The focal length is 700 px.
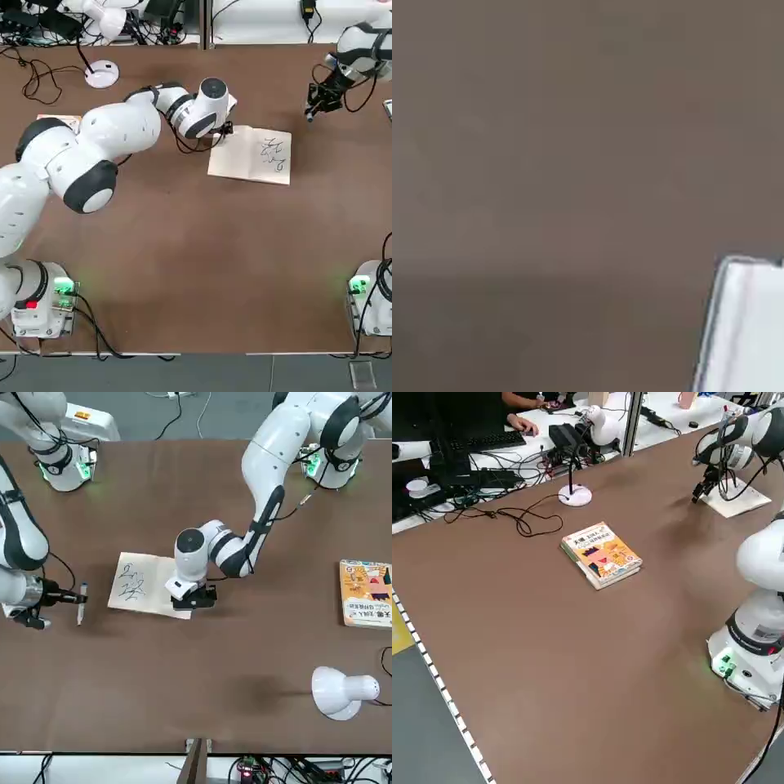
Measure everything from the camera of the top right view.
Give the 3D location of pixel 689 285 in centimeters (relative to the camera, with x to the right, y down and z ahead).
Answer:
(2.2, 1.9, 14.7)

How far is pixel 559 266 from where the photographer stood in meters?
0.152

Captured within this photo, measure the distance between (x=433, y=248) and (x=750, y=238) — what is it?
0.226ft

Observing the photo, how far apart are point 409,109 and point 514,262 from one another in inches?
1.61

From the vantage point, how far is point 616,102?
0.503 ft

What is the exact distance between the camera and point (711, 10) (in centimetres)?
15.2

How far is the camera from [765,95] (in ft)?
0.486

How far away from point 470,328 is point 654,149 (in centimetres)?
5.6

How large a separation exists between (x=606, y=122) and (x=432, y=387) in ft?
0.226

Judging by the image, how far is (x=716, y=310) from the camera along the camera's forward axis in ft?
0.465

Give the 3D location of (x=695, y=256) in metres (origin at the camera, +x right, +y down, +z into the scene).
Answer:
(0.023, 0.013, 0.147)

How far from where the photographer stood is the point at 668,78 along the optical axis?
0.152 metres

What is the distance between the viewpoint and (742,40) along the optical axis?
15.0 cm

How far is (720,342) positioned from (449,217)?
6.4cm

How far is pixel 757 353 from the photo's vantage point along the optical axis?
137 millimetres

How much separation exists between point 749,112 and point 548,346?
0.067 meters

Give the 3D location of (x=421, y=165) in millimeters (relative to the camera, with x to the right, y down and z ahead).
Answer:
(-36, -6, 159)

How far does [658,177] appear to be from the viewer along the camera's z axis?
15.0cm
